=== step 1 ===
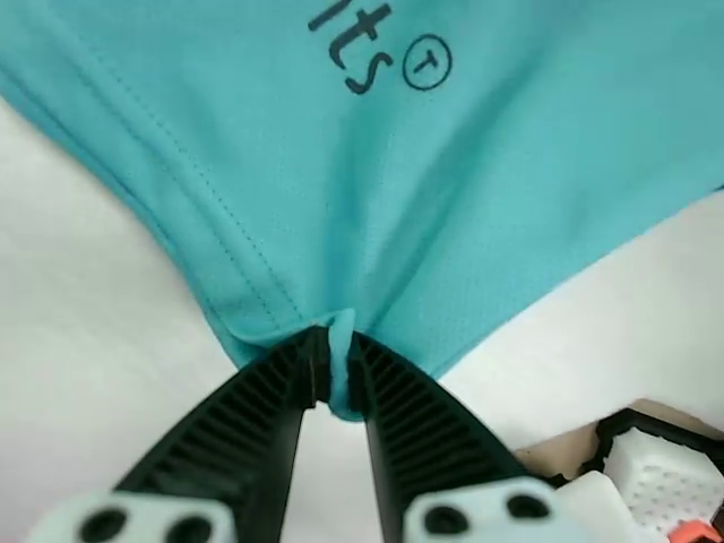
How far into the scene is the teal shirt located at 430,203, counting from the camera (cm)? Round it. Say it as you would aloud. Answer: Fifteen centimetres.
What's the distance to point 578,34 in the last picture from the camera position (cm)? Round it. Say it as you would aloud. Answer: Fourteen centimetres.
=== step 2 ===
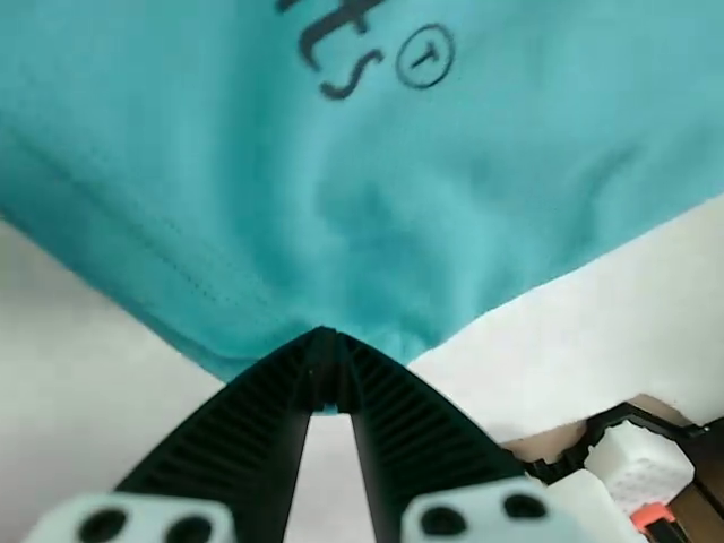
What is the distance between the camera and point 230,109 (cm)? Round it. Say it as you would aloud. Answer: Eleven centimetres.
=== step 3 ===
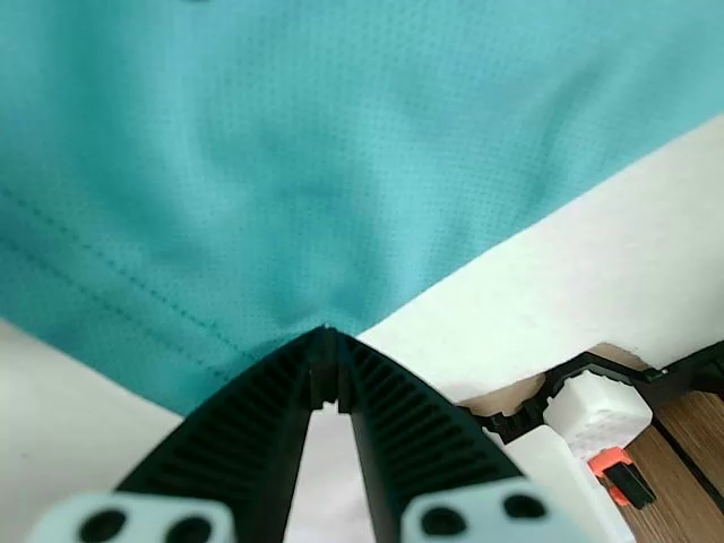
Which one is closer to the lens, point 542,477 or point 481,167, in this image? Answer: Point 481,167.
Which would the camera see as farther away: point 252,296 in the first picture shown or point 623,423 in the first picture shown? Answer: Point 623,423 in the first picture shown.
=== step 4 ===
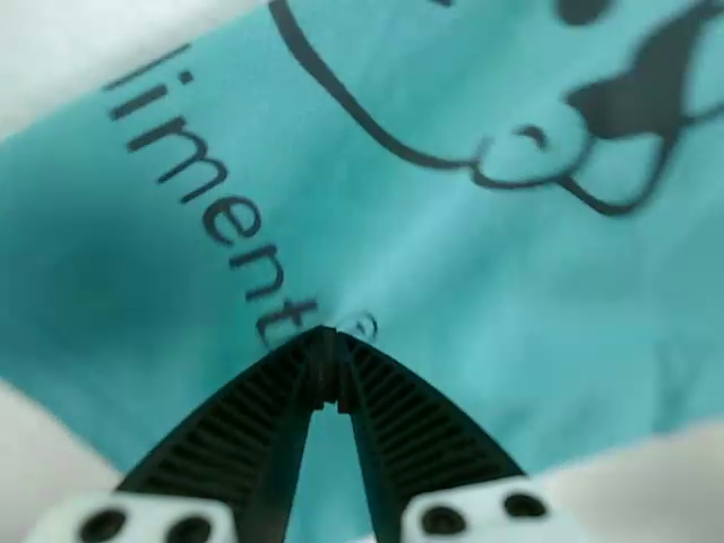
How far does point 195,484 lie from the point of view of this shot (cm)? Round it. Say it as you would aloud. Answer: Eight centimetres.
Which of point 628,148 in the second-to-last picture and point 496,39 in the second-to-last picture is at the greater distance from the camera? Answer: Point 628,148 in the second-to-last picture.
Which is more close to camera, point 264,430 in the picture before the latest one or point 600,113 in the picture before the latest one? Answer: Point 264,430 in the picture before the latest one.
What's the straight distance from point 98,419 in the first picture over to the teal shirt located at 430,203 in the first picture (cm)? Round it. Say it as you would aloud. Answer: Fourteen centimetres.
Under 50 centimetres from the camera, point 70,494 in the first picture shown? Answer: Yes.
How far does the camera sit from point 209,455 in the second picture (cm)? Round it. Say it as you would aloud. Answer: Nine centimetres.
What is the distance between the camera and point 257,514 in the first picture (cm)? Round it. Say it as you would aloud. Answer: Eight centimetres.
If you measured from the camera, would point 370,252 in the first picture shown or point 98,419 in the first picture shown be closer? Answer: Point 370,252 in the first picture shown.
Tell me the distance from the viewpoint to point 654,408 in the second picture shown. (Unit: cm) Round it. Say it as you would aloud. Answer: Twenty-two centimetres.
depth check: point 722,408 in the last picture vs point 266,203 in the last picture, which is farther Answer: Point 722,408 in the last picture.
